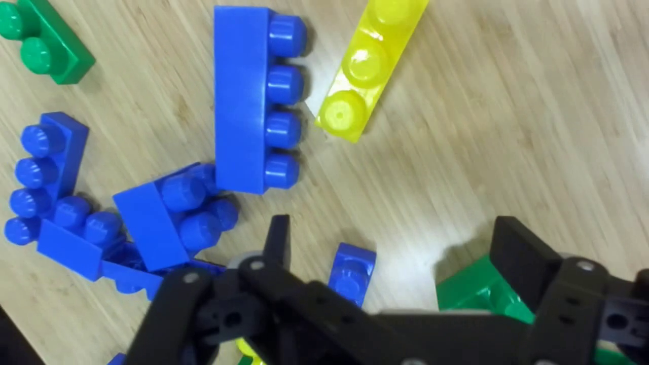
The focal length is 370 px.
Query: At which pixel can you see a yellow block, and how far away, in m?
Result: (372, 71), 0.213 m
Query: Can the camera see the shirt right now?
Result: no
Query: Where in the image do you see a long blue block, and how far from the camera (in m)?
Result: (241, 102), 0.261 m
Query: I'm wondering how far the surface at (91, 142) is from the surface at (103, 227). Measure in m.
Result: 0.078 m
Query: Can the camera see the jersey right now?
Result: no
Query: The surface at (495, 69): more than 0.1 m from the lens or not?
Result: yes
